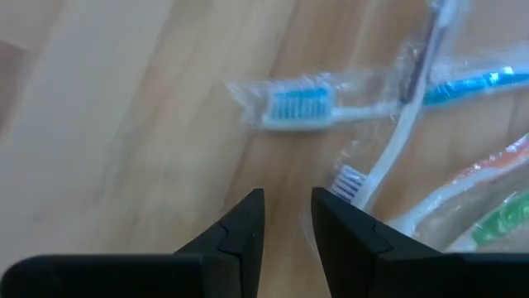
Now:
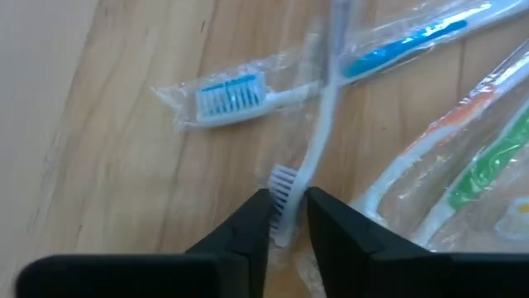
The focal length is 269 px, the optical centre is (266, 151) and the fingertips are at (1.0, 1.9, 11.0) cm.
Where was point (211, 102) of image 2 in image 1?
[281, 106]
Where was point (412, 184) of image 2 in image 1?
[446, 214]
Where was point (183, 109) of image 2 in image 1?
[252, 110]
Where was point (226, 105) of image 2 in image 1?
[294, 112]
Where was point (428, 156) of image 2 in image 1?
[467, 191]
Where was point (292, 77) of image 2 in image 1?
[363, 96]
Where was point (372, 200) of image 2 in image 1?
[410, 221]
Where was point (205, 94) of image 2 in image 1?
[277, 98]
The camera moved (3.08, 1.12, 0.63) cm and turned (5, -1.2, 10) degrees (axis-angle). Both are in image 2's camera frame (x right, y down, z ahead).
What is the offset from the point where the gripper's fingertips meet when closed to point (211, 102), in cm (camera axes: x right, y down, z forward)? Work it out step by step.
Match in image 1: (281, 106)
Lens distortion: small
With the camera's turn undone = (281, 106) rotated by (-5, 1.2, -10) degrees = (281, 127)
Shift in x = 281 - 211 = 70 px
Pixels from centre = 281 - 266 = 15 px
Depth = (focal length × move right - pixels from centre × move ahead) / shift = (269 × 3.08 - 15 × 0.63) / 70 = (828.52 - 9.45) / 70 = 819.07 / 70 = 11.7 cm
Right of the camera = (x - centre x) × depth / focal length = (211 - 266) × 11.7 / 269 = -2.4 cm
Down from the camera = (y - centre y) × depth / focal length = (102 - 151) × 11.7 / 269 = -2.1 cm
Offset = (right, down, depth) - fingertips = (-2.4, -2.1, 11.7) - (1.0, 1.9, 11.0) = (-3.4, -4.0, 0.7) cm
Is that point where the fingertips would close? no
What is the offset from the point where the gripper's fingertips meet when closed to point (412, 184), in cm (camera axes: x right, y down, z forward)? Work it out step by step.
Match in image 1: (446, 214)
Lens distortion: small
With the camera's turn undone = (446, 214) rotated by (-5, 1.2, -10) degrees = (469, 206)
Shift in x = 469 - 412 = 57 px
Pixels from centre = 469 - 266 = 203 px
Depth = (focal length × move right - pixels from centre × move ahead) / shift = (269 × 3.08 - 203 × 0.63) / 57 = (828.52 - 127.89) / 57 = 700.63 / 57 = 12.3 cm
Right of the camera = (x - centre x) × depth / focal length = (412 - 266) × 12.3 / 269 = 6.7 cm
Down from the camera = (y - centre y) × depth / focal length = (184 - 151) × 12.3 / 269 = 1.5 cm
Offset = (right, down, depth) - fingertips = (6.7, 1.5, 12.3) - (1.0, 1.9, 11.0) = (5.7, -0.4, 1.3) cm
Is that point where the fingertips would close? no
